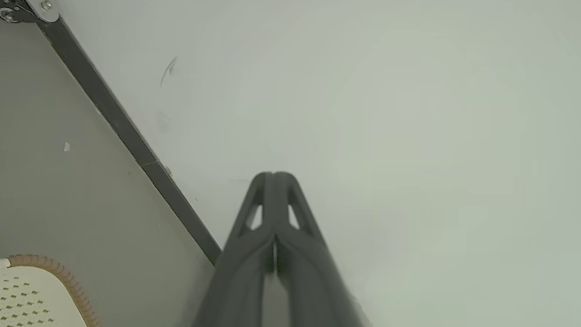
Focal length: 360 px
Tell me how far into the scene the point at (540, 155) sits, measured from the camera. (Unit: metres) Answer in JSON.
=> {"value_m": 0.616}
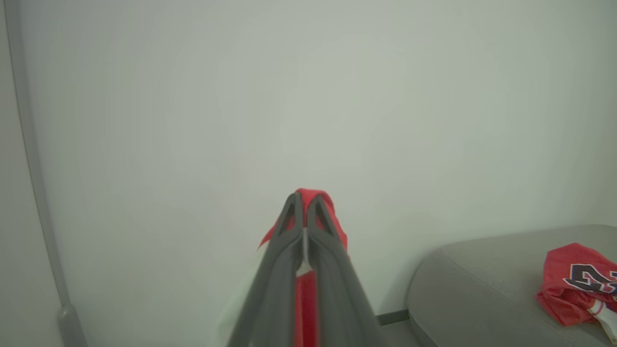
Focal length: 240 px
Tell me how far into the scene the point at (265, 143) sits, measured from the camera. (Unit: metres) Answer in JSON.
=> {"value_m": 0.512}
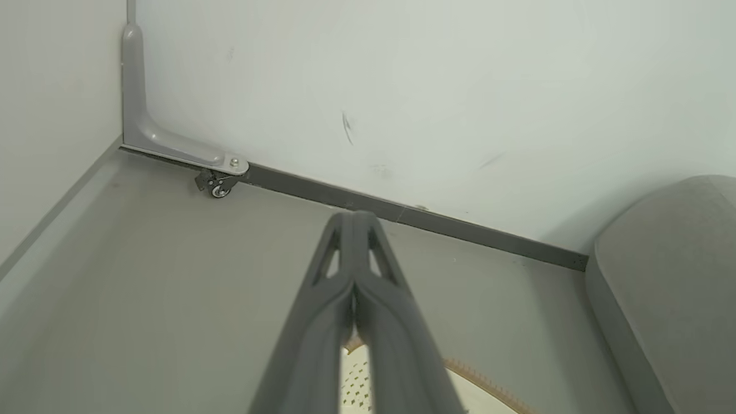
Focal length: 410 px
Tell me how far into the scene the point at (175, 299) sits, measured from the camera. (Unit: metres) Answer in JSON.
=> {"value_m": 0.553}
